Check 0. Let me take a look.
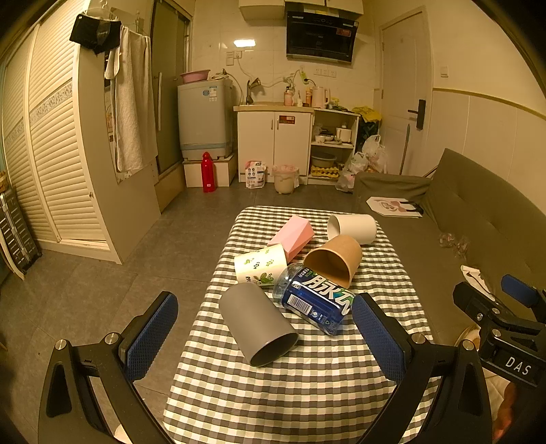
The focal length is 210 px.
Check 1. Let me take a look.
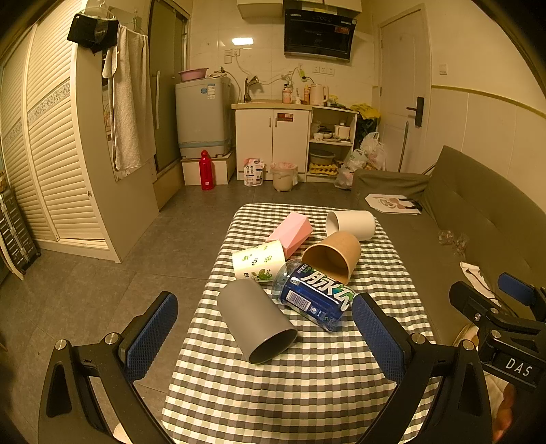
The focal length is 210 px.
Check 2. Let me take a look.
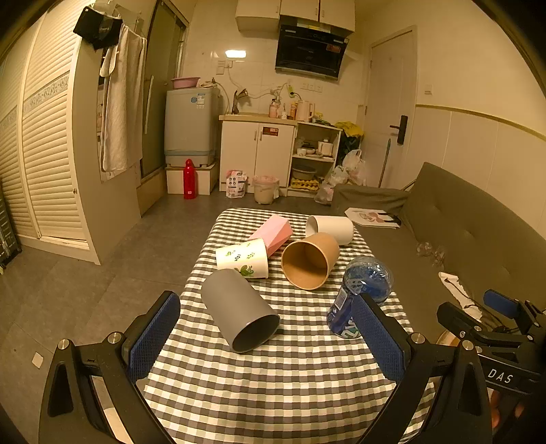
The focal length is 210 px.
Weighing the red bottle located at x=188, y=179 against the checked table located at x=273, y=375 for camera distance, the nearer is the checked table.
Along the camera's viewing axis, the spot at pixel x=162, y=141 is 177 cm out.
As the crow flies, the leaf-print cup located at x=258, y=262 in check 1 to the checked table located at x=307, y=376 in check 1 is 18 cm.
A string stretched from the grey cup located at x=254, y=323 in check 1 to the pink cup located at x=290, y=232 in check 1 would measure 21 cm.
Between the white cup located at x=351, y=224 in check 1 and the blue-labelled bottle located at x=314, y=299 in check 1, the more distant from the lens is the white cup.
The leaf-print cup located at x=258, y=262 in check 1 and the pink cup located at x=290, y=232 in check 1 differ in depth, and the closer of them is the leaf-print cup.
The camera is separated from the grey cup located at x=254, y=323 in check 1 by 22 cm.
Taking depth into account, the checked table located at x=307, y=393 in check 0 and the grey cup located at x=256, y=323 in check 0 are 12 cm apart.
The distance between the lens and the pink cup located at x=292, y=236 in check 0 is 40 cm.
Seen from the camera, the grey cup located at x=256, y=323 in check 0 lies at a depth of 23 cm.
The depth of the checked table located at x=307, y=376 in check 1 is 22 cm.
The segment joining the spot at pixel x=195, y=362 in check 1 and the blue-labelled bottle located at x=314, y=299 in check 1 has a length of 18 cm.
